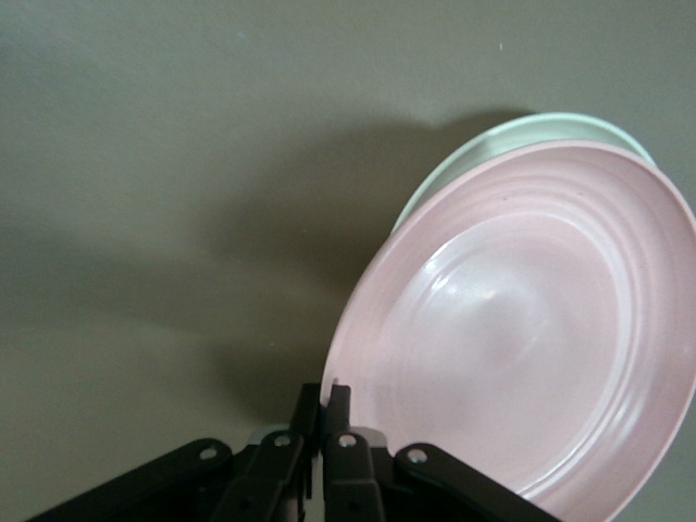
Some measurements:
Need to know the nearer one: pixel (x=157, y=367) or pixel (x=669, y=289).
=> pixel (x=669, y=289)
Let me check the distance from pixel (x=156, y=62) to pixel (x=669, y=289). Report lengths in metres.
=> 0.257 m
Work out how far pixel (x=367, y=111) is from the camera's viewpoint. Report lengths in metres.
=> 0.214 m
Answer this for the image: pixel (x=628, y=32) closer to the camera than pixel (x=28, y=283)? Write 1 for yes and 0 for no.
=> 0
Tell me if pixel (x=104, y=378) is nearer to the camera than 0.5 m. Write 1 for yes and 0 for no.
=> 1
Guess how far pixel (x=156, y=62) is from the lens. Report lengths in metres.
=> 0.186 m
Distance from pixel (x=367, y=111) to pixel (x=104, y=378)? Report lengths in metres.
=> 0.197 m
